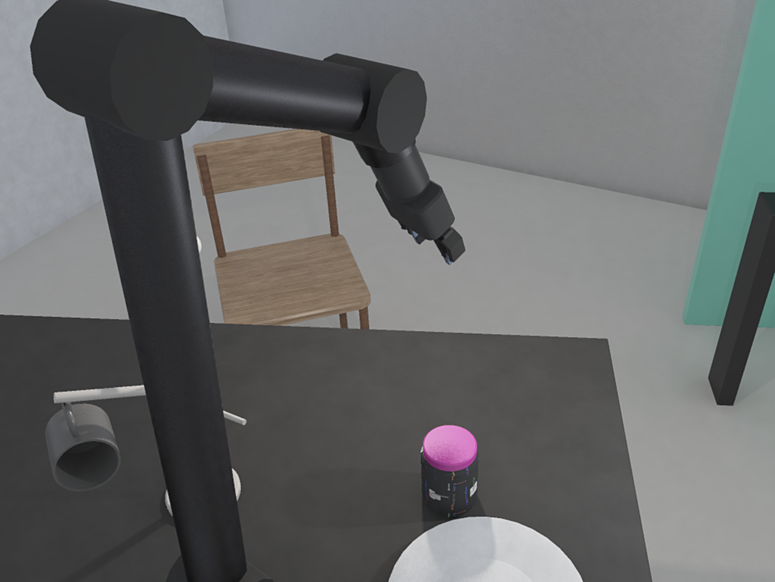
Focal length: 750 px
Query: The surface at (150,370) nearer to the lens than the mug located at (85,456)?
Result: Yes
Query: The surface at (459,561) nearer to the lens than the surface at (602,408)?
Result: Yes
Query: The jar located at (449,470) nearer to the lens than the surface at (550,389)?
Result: Yes
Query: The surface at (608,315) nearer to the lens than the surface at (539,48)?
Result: Yes
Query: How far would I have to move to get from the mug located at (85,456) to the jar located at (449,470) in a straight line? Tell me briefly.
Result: My estimate is 50.4 centimeters.
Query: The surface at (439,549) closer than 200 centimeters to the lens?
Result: Yes
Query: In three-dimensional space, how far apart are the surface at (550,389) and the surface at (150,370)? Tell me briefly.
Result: Roughly 80.2 centimeters.
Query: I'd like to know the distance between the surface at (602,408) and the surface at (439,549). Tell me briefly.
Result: It comes to 39.8 centimeters.
